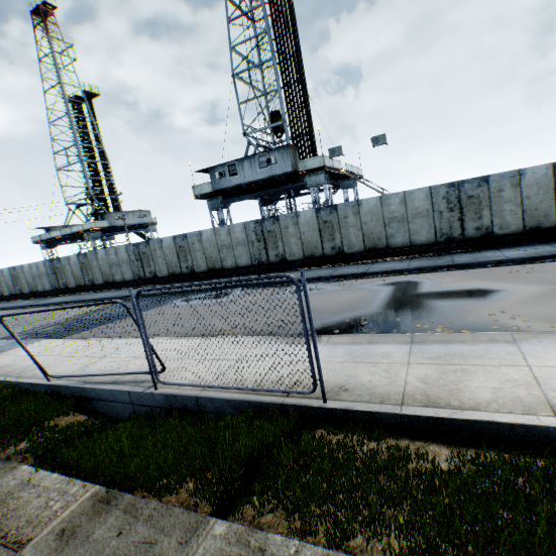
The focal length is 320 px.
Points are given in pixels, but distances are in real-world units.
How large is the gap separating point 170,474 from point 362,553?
9.08 feet

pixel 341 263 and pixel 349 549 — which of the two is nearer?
pixel 349 549

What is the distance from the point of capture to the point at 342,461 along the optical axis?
13.1ft

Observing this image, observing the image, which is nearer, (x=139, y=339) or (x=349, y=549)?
(x=349, y=549)

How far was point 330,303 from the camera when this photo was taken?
11695mm

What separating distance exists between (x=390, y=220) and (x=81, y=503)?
16177 millimetres

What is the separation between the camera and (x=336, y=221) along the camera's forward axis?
18030mm

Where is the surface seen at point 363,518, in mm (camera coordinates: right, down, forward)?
(900, 2496, 3399)

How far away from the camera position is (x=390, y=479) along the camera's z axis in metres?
3.59

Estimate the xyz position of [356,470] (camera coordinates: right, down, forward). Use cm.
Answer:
(95, 231, 390)

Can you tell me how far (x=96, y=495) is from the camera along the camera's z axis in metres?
4.30

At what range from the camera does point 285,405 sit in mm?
5480

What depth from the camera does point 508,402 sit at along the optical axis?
4.37m

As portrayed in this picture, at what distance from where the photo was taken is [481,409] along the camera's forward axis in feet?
14.3

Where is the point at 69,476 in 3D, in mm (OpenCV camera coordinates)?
(-2939, 2797, 4787)

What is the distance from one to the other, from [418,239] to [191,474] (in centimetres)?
1532

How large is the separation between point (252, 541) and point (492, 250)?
1549cm

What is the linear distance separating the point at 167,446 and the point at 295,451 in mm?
2087

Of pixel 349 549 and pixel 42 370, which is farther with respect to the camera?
pixel 42 370

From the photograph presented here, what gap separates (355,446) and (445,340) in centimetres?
333

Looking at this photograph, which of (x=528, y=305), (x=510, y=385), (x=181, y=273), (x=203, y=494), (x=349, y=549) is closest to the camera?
(x=349, y=549)

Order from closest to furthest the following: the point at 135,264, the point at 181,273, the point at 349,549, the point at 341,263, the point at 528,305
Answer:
the point at 349,549 → the point at 528,305 → the point at 341,263 → the point at 181,273 → the point at 135,264

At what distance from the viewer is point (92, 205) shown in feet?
154
